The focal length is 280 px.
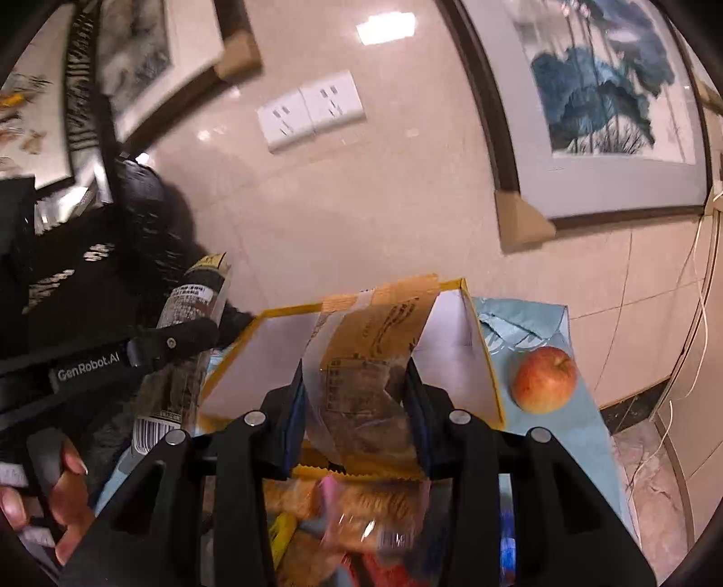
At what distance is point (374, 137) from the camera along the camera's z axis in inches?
14.74

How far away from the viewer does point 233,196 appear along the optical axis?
454 millimetres

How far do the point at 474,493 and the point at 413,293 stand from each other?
89mm

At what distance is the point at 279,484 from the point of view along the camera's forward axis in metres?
0.243

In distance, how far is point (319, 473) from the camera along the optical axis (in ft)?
0.776

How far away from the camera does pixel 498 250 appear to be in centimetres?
42.7

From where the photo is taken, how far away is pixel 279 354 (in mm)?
458

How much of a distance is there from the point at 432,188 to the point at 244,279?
39.8cm

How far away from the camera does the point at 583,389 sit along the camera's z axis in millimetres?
249

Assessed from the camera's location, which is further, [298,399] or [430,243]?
[430,243]

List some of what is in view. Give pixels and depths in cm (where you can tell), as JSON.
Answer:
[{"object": "red apple", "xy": [544, 379], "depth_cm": 22.8}, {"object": "tan-and-clear pastry packet", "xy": [361, 361]}]

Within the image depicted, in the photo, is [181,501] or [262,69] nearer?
[181,501]

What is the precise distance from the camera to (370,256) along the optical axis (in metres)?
0.472

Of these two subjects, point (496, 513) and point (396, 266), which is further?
point (396, 266)

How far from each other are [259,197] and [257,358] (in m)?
0.276

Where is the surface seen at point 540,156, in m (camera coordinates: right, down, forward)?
(0.267, -0.206, 0.307)

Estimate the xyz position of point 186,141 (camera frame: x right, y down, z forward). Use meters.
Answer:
(-0.339, -0.304, 0.407)

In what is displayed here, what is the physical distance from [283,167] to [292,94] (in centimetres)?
12.9
